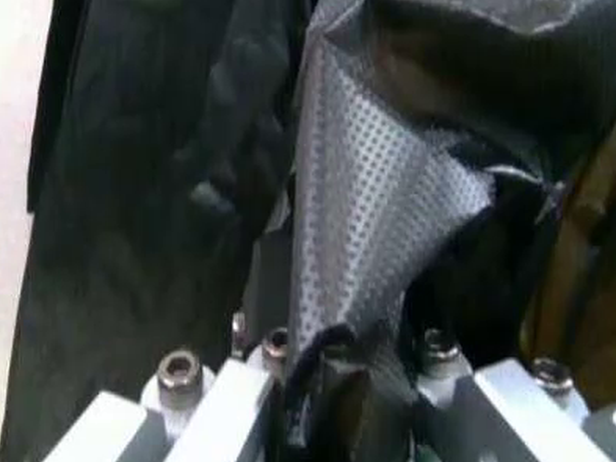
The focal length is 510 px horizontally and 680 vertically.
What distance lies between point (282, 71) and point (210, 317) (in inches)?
5.27

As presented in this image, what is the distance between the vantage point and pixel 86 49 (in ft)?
0.798

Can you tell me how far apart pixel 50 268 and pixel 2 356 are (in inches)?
3.48

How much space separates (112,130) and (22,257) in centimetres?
9.8

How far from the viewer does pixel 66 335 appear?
0.275 meters

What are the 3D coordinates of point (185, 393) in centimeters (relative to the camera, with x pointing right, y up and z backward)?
(-2.2, -2.2, -9.0)

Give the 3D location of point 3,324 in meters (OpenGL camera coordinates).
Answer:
(-0.189, -0.044, -0.306)

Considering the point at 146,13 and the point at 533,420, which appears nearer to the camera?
the point at 533,420

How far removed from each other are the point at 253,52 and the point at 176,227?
0.311 feet

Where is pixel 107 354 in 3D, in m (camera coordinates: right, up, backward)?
(-0.119, -0.055, -0.297)

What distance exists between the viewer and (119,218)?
11.04 inches

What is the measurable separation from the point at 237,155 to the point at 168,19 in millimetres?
88

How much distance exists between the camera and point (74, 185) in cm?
25.7

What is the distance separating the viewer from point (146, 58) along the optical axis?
26.0cm

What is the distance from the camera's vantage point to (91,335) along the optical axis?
287mm

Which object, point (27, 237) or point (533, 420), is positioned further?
point (27, 237)

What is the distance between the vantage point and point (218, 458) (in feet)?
0.239

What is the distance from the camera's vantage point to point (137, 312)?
1.006ft

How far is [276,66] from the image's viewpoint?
318 mm

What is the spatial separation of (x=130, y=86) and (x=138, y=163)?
34mm
